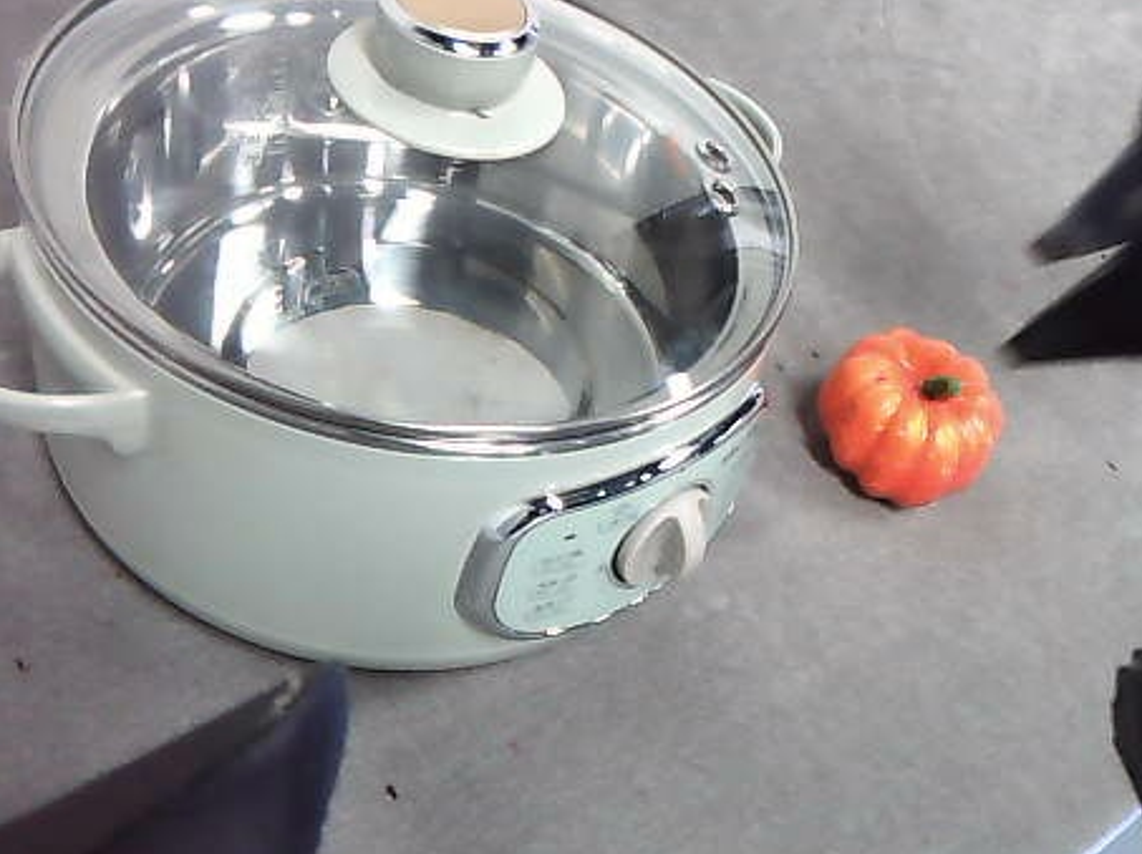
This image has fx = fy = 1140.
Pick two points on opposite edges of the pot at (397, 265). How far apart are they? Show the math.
Physical span: about 24.3 cm
Edges: (14, 109), (734, 496)
Apparent span = sqrt((734 - 14)^2 + (496 - 109)^2) = 817 px
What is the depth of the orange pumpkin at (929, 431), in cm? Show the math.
Physical span: about 8.1 cm
Edges: (833, 368), (982, 467)
Apparent span = sqrt((982 - 833)^2 + (467 - 368)^2) = 179 px
Depth = focal length * physical span / apparent span = 1140 * 8.1 / 179 = 51.6 cm
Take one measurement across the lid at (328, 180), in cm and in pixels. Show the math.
Physical span: about 23.6 cm
Edges: (15, 106), (785, 290)
Apparent span = sqrt((785 - 15)^2 + (290 - 106)^2) = 792 px
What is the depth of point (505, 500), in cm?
32.4
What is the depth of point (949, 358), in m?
0.528
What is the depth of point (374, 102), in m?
0.329
